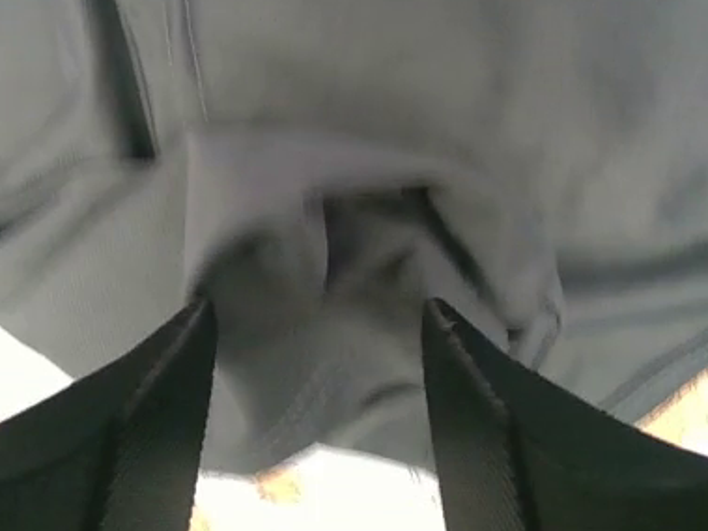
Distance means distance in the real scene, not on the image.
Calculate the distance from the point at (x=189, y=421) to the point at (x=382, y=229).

Roughly 76 mm.

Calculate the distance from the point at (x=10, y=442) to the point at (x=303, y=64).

Roughly 133 mm.

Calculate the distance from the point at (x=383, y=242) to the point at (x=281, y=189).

Roughly 32 mm.

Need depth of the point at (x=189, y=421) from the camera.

Roughly 118 mm.

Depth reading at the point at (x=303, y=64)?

Roughly 187 mm.

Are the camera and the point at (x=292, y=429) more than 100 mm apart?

Yes.

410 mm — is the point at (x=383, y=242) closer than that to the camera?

Yes.

